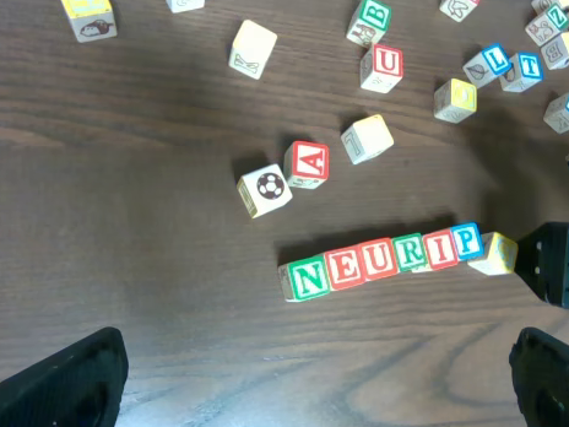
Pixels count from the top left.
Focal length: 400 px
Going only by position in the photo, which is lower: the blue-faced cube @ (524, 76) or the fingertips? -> The fingertips.
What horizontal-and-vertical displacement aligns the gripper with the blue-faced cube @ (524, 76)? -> Right by 22.3 cm, up by 1.4 cm.
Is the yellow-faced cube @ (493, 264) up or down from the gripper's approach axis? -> Down.
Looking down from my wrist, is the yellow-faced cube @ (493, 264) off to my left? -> No.
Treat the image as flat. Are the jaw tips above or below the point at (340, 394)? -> Above.
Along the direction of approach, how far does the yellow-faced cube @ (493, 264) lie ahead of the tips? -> 23.2 cm.
